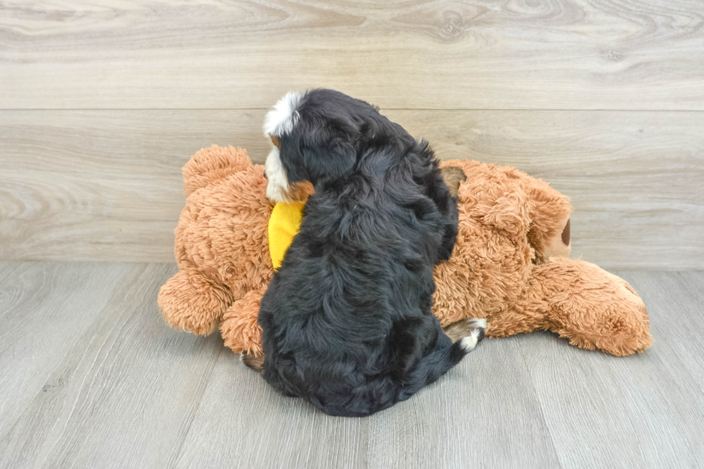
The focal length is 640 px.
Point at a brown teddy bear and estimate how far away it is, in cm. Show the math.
Location: (468, 286)
Opposite edges: (177, 239), (636, 293)
Apparent size = √((636 - 177)² + (293 - 239)²) = 462 px
Actual size ≈ 45.3 cm
Depth = focal length × actual size / apparent size = 640 × 45.3 / 462 = 62.8 cm
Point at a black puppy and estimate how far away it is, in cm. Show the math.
Location: (356, 258)
Opposite edges: (345, 95), (365, 414)
Apparent size = √((365 - 345)² + (414 - 95)²) = 320 px
Actual size ≈ 26.6 cm
Depth = focal length × actual size / apparent size = 640 × 26.6 / 320 = 53.2 cm
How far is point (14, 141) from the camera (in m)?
0.746
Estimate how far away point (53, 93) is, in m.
0.718
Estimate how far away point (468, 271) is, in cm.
61.3
